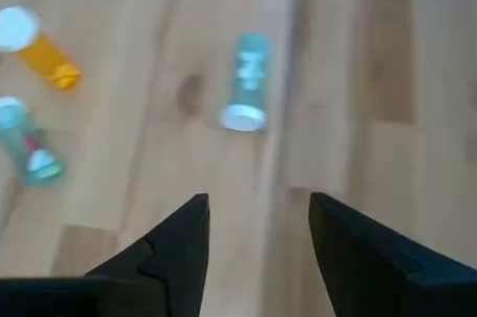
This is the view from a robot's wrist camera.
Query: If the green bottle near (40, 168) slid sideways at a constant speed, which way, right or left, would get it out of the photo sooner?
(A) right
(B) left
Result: (B)
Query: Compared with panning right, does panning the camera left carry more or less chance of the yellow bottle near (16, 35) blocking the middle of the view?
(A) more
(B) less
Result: (A)
